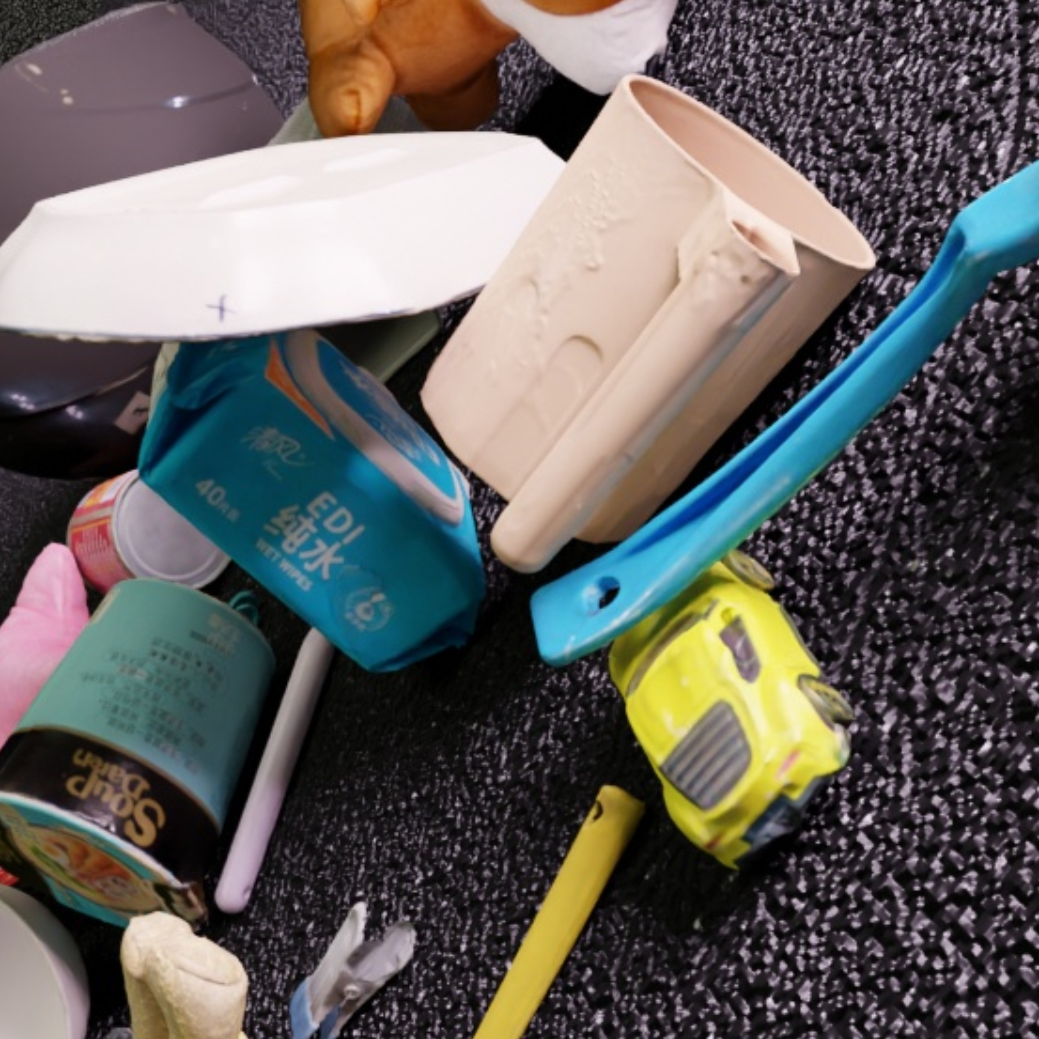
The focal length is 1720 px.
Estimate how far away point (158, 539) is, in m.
0.85
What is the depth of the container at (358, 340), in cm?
77.4
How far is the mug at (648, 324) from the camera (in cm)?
47.1
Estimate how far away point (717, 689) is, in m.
0.41
